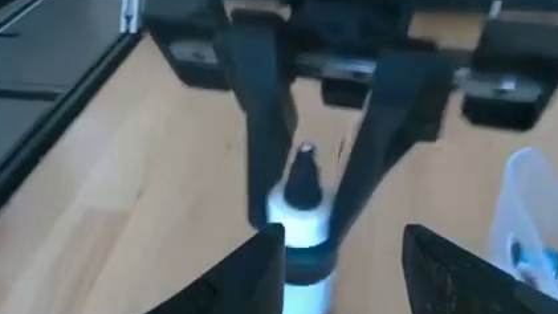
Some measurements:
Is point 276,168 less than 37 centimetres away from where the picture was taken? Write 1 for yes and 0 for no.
1
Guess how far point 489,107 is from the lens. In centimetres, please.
18.8 centimetres
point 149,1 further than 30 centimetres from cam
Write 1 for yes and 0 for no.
0
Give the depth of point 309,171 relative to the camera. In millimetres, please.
157 millimetres
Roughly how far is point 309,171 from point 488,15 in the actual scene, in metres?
0.465 metres
